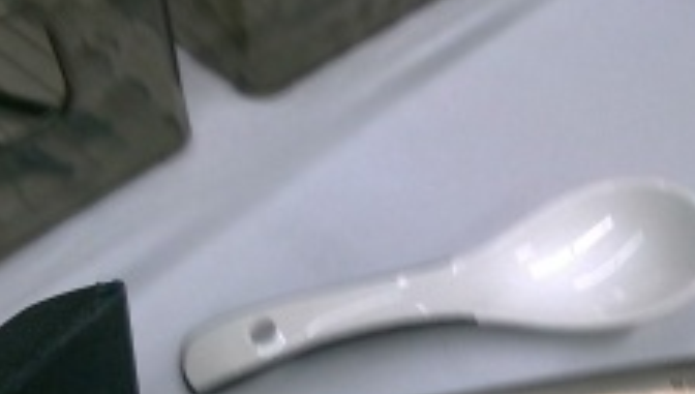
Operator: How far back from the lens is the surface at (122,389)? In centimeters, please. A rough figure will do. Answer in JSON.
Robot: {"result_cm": 8}
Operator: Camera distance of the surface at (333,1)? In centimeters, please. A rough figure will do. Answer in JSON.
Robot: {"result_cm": 22}
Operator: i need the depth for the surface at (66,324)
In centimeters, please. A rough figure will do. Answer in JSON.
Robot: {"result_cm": 7}
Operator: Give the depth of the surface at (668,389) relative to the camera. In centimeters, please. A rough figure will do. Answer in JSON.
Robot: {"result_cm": 15}
